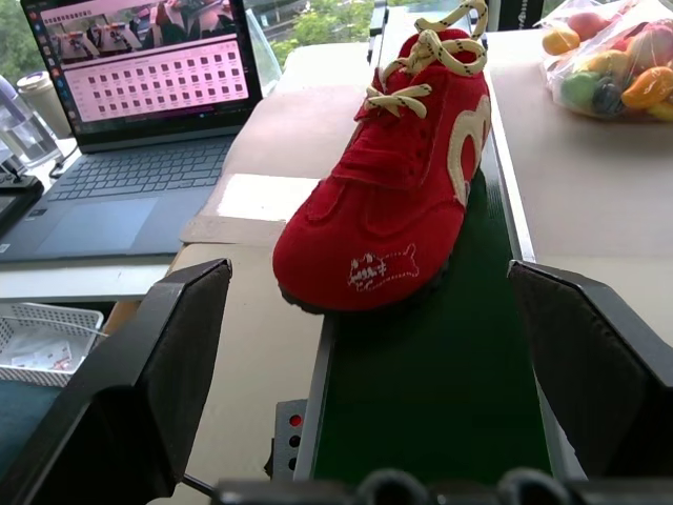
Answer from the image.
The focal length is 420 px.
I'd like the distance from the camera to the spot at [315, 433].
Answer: Roughly 151 millimeters
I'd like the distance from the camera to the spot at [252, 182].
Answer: Roughly 379 millimeters
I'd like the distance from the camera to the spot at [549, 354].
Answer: Roughly 85 millimeters
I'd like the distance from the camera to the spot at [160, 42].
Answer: Roughly 575 millimeters
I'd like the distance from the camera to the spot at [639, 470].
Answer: Roughly 64 millimeters
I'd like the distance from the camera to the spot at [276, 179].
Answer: Roughly 377 millimeters
